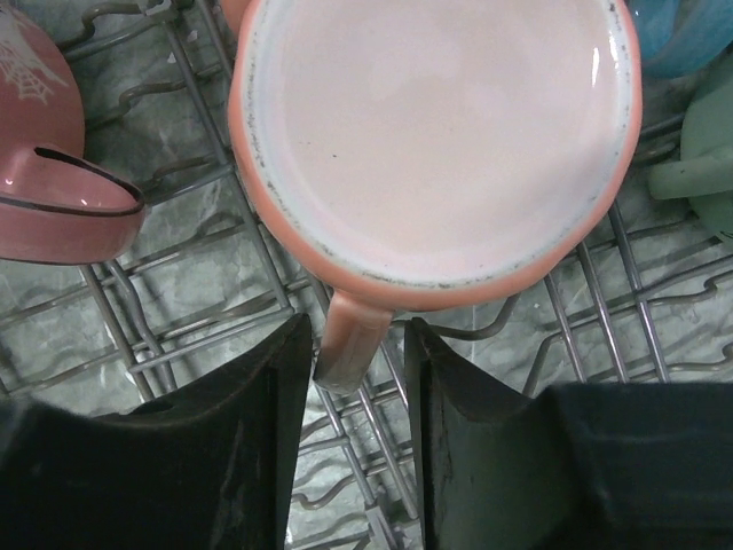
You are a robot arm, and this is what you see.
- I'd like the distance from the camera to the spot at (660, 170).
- 14.4 cm or so.
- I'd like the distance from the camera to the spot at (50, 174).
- 14.2 cm or so.
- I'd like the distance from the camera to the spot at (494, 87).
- 8.1 cm or so.
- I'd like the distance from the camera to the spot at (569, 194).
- 8.2 cm or so.
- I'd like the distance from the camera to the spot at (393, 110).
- 8.2 cm or so.
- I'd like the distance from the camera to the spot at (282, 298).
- 18.3 cm or so.
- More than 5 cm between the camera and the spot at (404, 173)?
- Yes.
